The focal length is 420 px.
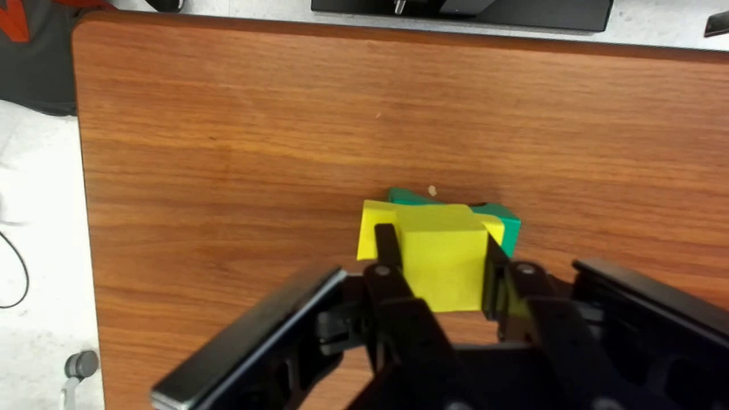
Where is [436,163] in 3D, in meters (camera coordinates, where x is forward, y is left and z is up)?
(0.221, -0.039, 0.022)

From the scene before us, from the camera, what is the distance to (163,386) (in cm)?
8.2

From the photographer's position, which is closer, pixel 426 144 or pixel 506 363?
pixel 506 363

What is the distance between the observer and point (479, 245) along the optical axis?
147mm

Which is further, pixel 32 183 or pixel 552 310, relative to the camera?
pixel 32 183

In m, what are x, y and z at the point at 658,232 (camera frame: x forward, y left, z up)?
(0.225, -0.158, -0.014)

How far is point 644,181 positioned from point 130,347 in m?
0.31

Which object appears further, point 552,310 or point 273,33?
point 273,33

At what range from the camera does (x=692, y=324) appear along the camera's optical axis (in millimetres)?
101

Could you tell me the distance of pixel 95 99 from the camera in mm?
223

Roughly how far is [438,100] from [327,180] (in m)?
0.07

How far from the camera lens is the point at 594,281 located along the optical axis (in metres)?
0.12

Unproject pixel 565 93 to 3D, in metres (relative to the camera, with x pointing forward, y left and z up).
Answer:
(0.211, -0.102, 0.057)

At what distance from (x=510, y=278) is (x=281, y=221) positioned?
0.14 meters

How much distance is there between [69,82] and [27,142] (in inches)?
10.45

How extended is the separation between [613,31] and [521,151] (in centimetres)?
89.1

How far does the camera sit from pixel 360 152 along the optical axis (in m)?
0.22

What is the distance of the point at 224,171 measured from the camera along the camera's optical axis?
0.746 ft

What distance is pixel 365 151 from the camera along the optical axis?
8.73 inches

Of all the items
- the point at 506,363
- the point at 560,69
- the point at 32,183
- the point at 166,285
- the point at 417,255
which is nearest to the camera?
the point at 506,363

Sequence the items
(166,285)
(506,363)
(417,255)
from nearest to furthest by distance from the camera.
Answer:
1. (506,363)
2. (417,255)
3. (166,285)

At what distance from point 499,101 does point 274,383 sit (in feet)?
0.58

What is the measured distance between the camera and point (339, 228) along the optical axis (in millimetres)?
230
